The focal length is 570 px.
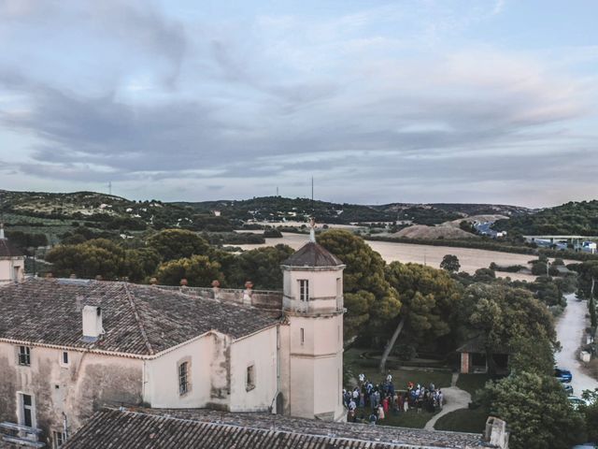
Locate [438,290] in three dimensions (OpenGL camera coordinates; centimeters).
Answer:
(1084, -511, -4428)

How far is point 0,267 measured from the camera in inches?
1214

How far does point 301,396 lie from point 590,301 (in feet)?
142

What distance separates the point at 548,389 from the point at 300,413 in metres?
11.9

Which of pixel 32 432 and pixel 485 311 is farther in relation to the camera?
pixel 485 311

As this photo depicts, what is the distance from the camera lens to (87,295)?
25.4 metres

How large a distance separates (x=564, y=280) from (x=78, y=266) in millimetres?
62700

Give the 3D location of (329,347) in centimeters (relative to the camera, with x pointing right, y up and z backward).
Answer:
(149, -603, -2800)

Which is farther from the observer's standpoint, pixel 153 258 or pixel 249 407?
pixel 153 258

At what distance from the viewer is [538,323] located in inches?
1608

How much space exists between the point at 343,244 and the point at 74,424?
2326 cm

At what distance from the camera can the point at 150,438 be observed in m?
17.8

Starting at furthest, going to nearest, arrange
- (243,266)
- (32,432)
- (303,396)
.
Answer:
1. (243,266)
2. (303,396)
3. (32,432)

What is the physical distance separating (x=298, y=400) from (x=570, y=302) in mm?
55059

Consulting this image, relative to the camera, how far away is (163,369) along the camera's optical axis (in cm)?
2103

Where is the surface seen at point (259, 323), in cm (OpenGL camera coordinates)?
(-185, -458, -2652)

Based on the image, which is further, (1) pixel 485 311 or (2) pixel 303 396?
(1) pixel 485 311

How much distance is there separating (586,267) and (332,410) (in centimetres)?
5913

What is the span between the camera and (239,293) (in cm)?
2941

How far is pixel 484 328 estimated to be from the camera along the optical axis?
41.1m

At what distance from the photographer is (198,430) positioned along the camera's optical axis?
17859 millimetres

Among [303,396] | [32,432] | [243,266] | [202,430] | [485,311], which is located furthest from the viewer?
[243,266]

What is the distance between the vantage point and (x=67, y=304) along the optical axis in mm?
24969
